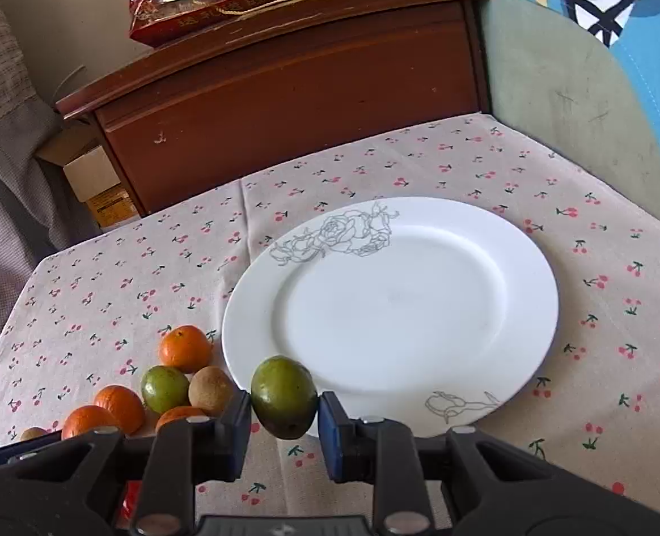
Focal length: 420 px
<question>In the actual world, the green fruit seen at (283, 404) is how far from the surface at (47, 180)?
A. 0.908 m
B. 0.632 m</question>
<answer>B</answer>
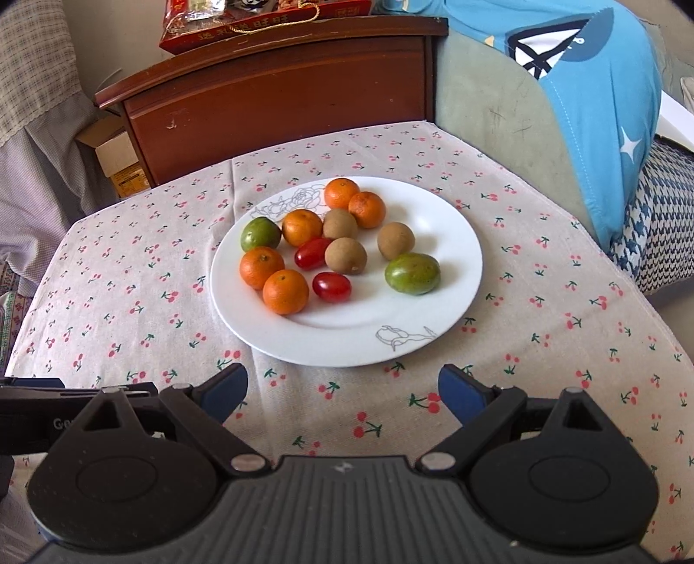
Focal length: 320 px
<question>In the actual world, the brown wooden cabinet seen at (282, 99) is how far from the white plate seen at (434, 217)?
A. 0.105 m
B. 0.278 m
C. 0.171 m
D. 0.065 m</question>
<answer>B</answer>
